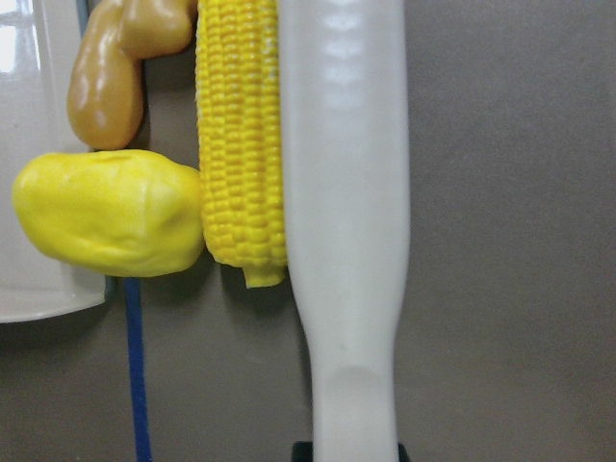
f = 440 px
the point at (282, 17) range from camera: 12.8 cm.
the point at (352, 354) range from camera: 11.9 cm.
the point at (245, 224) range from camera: 17.1 cm.
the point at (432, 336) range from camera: 20.1 cm.
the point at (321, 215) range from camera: 12.0 cm.
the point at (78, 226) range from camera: 19.4 cm.
